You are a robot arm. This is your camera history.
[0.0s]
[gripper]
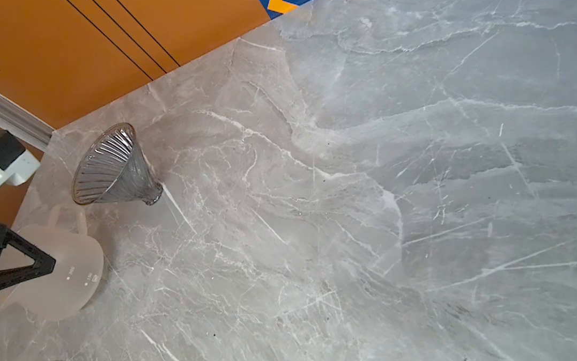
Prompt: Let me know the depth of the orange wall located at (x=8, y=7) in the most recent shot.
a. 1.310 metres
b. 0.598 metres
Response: b. 0.598 metres

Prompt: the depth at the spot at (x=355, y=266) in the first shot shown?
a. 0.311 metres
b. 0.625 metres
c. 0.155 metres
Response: a. 0.311 metres

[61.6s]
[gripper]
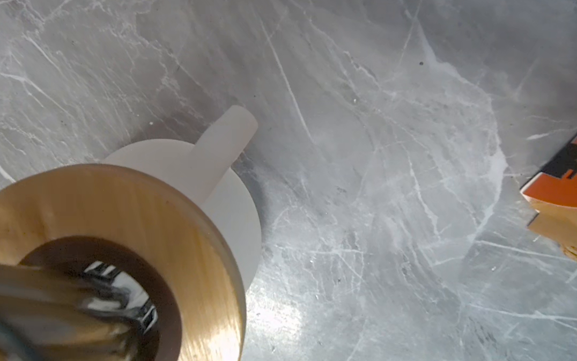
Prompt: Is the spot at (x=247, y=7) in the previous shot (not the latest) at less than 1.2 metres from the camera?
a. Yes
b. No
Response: a. Yes

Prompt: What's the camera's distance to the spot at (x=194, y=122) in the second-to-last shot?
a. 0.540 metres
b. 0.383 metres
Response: a. 0.540 metres

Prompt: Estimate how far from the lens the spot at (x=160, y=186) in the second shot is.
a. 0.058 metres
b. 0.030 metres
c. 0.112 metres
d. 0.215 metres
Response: c. 0.112 metres

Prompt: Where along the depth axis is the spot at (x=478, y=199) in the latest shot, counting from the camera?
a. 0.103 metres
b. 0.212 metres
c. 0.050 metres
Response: b. 0.212 metres

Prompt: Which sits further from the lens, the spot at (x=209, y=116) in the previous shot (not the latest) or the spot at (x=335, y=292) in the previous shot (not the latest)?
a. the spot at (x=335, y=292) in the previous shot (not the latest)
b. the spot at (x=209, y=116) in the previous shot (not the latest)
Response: b. the spot at (x=209, y=116) in the previous shot (not the latest)

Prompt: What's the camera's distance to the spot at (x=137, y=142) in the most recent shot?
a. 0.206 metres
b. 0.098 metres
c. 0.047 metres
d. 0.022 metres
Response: a. 0.206 metres

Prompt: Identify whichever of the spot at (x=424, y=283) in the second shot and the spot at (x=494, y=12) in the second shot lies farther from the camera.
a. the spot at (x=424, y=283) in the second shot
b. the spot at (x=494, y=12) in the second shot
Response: a. the spot at (x=424, y=283) in the second shot

